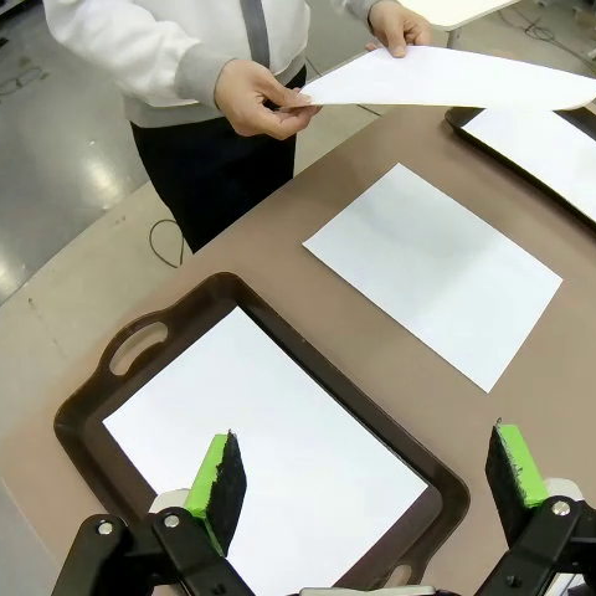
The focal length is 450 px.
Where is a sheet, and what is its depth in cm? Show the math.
Pixel: (468, 292)
Edges: (353, 203), (526, 337)
Size in the image = √((526 − 353)² + (337 − 203)²) = 219 px
Actual size ≈ 29.2 cm
Distance from the camera = focal length × actual size / size in the image = 450 × 29.2 / 219 = 60.0 cm
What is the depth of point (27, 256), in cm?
153.2
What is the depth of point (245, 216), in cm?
58.8
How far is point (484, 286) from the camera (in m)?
0.567
